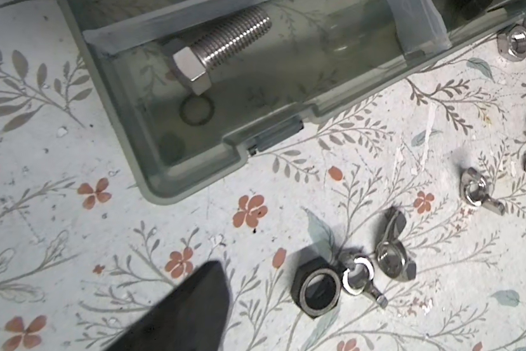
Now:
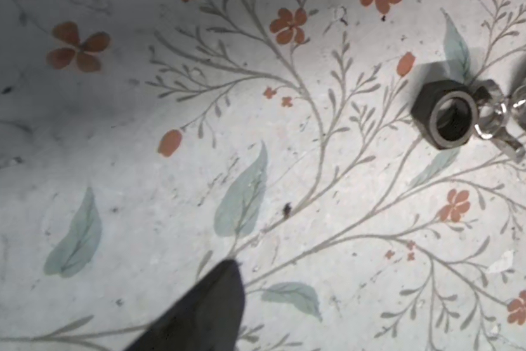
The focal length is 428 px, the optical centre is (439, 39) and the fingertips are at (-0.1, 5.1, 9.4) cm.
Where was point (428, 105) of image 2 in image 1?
[298, 287]
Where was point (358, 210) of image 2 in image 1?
out of view
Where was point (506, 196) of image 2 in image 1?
[391, 332]
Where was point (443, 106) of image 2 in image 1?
[311, 283]
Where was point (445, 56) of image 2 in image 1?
[312, 240]
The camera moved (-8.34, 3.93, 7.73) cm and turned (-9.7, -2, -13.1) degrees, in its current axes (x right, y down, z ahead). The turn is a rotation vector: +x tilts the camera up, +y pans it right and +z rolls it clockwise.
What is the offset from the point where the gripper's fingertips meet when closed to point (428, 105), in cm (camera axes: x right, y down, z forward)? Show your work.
In image 1: (298, 287)
Lens distortion: small
Without the rotation = (298, 287) rotated by (9.7, 2, 13.1) degrees = (283, 164)
Disparity in x = 283 - 428 = -145 px
Pixels from centre = 283 - 439 = -156 px
Depth = (focal length * move right - pixels from centre * move ahead) / disparity = (428 * (-8.34) - (-156) * 7.73) / (-145) = (-3569.52 - (-1205.88)) / (-145) = -2363.64 / (-145) = 16.3 cm
Right of the camera = (x - centre x) * depth / focal length = (428 - 439) * 16.3 / 428 = -0.4 cm
Down from the camera = (y - centre y) * depth / focal length = (105 - 39) * 16.3 / 428 = 2.5 cm
Offset = (right, down, depth) - fingertips = (-0.4, 2.5, 16.3) - (-0.1, 5.1, 9.4) = (-0.3, -2.6, 6.9) cm
Between the fingers? no
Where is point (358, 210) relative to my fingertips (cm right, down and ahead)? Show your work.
In image 1: out of view, so can't triangulate
Depth by eye: about 17.0 cm
Right of the camera: about -3.2 cm
Down from the camera: about 6.4 cm
Offset = (right, down, depth) - fingertips = (-3.2, 6.4, 17.0) - (-0.1, 5.1, 9.4) = (-3.1, 1.3, 7.6) cm
Between the fingers? no
